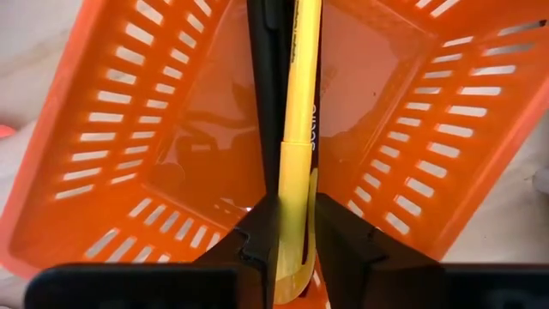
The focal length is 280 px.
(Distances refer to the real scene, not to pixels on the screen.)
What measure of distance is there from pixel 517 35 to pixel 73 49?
0.416 ft

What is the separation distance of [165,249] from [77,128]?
0.056 m

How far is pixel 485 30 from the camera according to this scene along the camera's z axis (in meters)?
0.097

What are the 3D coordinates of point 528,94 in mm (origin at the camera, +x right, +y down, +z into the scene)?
(68, -16, 73)

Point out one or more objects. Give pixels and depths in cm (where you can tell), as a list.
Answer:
- long yellow pencil [298,102]: 9.7 cm
- orange mesh bin [163,129]

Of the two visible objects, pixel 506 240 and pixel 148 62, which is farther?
pixel 506 240

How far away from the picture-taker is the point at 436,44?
117 millimetres

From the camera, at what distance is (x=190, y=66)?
117 mm

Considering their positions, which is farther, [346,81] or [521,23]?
[346,81]

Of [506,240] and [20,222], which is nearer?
[20,222]

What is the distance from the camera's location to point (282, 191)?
9.8cm

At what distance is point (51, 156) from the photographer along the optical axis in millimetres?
75

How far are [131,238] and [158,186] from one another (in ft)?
0.101

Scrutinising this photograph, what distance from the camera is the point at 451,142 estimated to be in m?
0.091

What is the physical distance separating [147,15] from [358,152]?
98mm

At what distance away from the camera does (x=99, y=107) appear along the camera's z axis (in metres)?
0.084

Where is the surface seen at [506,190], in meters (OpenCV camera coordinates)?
(0.111, 0.016, 0.131)

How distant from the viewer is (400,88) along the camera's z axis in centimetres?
12.1
